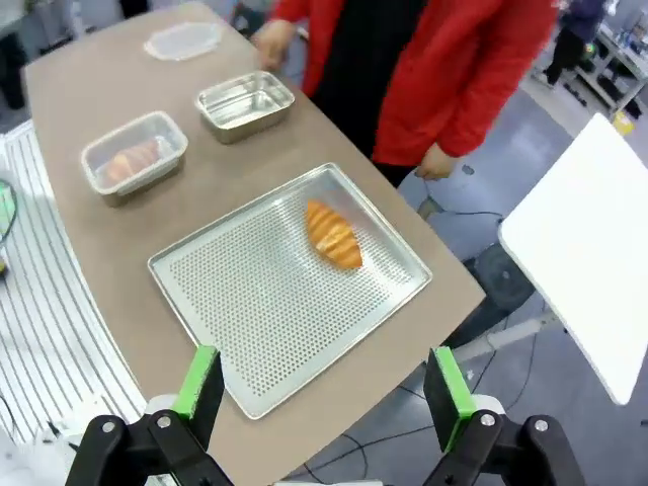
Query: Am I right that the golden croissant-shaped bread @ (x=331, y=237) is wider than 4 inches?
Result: No.
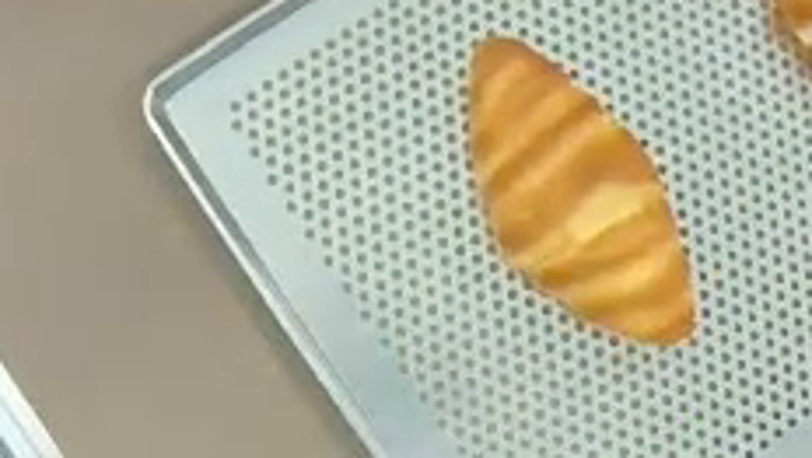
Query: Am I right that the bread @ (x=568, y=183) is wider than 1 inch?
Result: Yes.
